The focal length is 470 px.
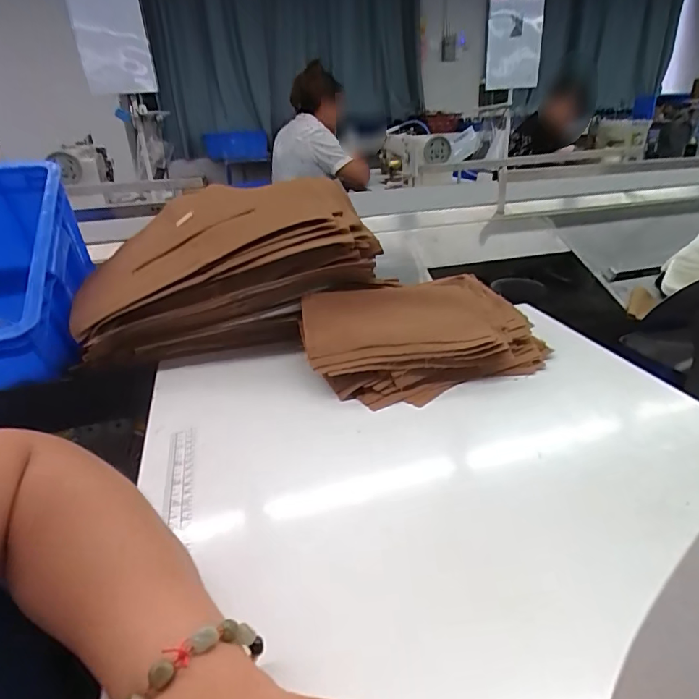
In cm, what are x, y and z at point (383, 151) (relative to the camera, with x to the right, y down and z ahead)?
(15.5, -89.2, 213.1)

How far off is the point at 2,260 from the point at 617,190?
50.20 inches

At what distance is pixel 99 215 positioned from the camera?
2.812ft

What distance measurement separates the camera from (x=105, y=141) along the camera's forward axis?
68.69 inches

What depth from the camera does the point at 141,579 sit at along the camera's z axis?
0.25 metres

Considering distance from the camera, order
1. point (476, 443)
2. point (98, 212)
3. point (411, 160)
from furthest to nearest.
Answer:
point (411, 160)
point (98, 212)
point (476, 443)

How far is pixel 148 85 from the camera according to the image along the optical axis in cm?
145.2

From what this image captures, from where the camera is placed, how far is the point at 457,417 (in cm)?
49.2

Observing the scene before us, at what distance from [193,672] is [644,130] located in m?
2.56

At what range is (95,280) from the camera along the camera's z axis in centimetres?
62.2

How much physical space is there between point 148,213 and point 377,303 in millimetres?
543

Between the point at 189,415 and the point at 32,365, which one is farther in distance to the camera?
the point at 32,365

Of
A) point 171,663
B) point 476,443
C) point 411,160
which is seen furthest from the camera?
point 411,160

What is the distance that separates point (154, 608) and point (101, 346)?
39.8 centimetres

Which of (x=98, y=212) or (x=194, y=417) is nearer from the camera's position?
(x=194, y=417)

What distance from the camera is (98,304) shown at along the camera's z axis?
0.61 metres

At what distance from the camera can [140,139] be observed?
157.5 cm

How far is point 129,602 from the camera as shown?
9.46 inches

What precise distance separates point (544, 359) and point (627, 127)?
219.1 centimetres

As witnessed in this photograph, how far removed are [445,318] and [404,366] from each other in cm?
8.6

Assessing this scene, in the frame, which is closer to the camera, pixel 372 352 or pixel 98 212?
pixel 372 352

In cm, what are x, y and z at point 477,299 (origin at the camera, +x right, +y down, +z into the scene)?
(16.0, -6.3, 59.0)

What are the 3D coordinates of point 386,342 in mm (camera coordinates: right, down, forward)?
(41, -7, 516)
